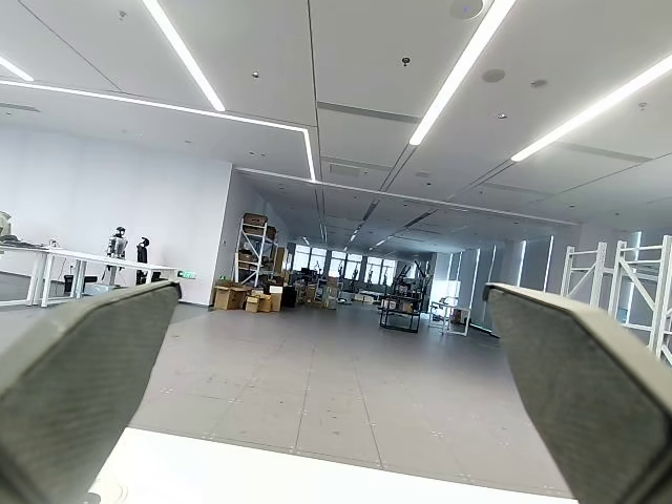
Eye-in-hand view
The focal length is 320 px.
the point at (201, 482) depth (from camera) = 36.7 centimeters.
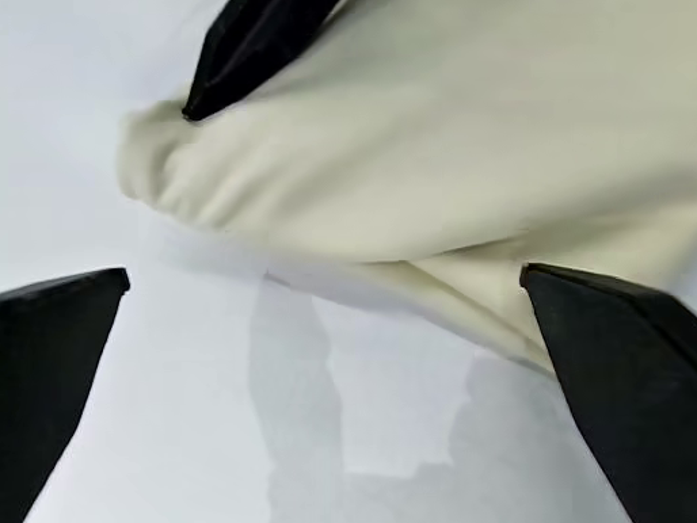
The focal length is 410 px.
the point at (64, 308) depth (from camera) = 7.7 centimeters.
